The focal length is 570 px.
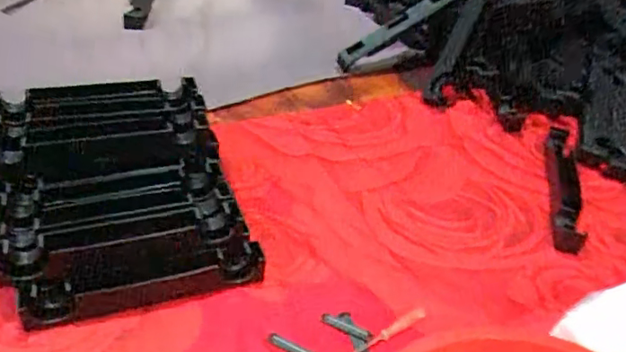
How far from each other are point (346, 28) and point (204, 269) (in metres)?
0.691

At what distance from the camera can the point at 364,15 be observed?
1054 millimetres

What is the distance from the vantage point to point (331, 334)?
46.2 centimetres

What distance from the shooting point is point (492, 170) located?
669mm

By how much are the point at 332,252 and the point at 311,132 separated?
0.612ft

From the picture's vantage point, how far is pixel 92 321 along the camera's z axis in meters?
0.442

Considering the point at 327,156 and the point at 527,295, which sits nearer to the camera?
the point at 527,295

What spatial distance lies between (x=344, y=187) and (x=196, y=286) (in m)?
0.219

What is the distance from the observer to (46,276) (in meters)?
0.431

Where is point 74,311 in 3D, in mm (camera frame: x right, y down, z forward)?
(-188, 106, 438)

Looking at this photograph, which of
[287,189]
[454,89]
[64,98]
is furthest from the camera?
[454,89]

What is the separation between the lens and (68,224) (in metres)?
0.444

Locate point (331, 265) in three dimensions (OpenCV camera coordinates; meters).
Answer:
(0.017, 0.084, 0.533)

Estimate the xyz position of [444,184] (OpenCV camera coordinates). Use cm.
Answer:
(14.5, 1.0, 63.5)

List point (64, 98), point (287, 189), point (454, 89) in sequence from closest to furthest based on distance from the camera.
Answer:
1. point (64, 98)
2. point (287, 189)
3. point (454, 89)

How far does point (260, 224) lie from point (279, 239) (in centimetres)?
2.4

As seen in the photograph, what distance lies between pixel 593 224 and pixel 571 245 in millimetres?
48

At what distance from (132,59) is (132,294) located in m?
0.638

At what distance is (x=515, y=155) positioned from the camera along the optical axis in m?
0.699

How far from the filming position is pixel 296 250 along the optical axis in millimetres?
533

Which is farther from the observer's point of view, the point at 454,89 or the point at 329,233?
the point at 454,89

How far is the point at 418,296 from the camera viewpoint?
505 millimetres

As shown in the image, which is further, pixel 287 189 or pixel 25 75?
pixel 25 75
